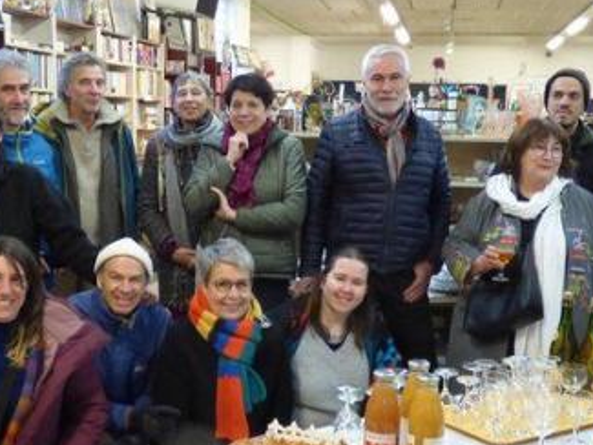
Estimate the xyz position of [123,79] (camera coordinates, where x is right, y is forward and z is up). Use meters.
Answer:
(-1.51, 7.09, 1.24)

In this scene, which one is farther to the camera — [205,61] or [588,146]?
[205,61]

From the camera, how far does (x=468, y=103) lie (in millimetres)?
4985

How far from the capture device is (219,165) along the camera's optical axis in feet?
10.1

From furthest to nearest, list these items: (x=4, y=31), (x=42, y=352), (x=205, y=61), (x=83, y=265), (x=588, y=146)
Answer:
1. (x=205, y=61)
2. (x=4, y=31)
3. (x=588, y=146)
4. (x=83, y=265)
5. (x=42, y=352)

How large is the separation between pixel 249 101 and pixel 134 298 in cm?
88

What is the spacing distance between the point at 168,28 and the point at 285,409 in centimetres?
614

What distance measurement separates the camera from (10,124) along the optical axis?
9.94ft

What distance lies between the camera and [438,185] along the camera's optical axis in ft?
10.2

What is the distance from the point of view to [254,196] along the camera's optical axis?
3.09 meters

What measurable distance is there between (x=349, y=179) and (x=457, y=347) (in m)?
0.74

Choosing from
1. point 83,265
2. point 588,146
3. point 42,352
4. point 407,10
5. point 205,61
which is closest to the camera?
point 42,352

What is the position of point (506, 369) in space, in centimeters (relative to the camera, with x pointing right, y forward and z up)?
(57, 225, -40)

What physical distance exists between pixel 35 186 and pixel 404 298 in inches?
53.5

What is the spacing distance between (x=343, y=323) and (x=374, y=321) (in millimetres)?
113

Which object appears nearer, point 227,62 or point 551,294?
point 551,294

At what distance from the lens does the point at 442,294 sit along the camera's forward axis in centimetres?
420

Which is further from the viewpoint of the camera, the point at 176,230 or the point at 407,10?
the point at 407,10

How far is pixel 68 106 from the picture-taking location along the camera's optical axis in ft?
10.2

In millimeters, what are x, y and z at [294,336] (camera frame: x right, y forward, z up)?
(-7, 2594, -364)

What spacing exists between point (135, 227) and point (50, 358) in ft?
3.68

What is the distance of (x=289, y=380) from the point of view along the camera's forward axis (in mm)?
2555

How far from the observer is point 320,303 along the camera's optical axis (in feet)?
8.45
